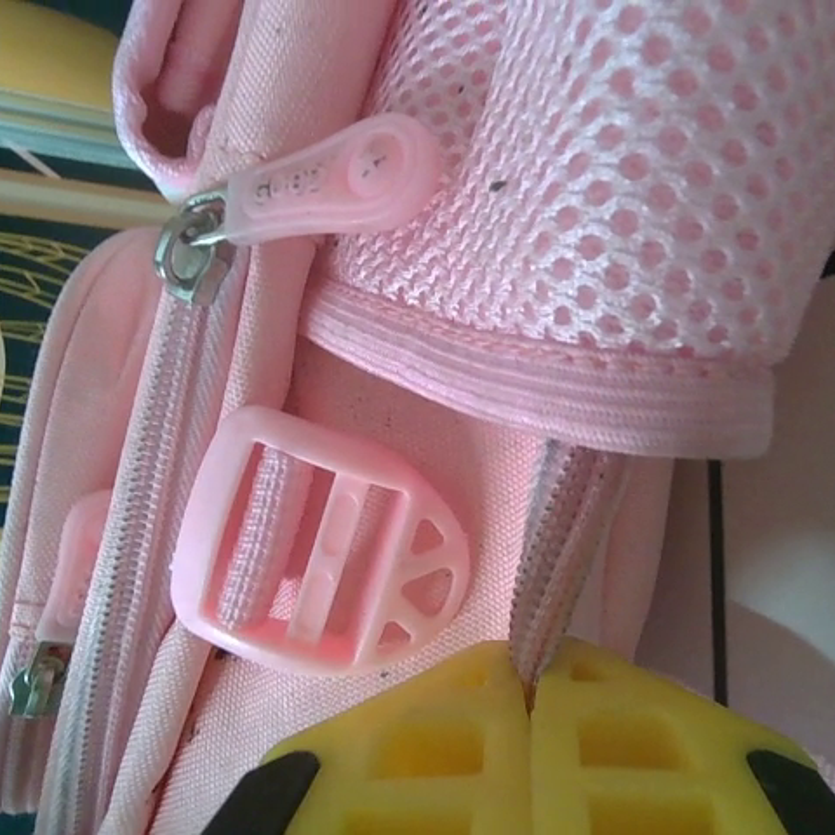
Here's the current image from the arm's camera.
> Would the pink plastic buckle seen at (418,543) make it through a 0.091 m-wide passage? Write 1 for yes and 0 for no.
1
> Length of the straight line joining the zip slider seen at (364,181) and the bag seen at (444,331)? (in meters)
Approximately 0.018 m
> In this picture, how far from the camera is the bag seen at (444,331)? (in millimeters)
Approximately 76 mm
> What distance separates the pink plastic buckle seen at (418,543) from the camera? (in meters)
Approximately 0.093 m
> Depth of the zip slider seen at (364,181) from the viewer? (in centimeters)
Approximately 7.4 cm
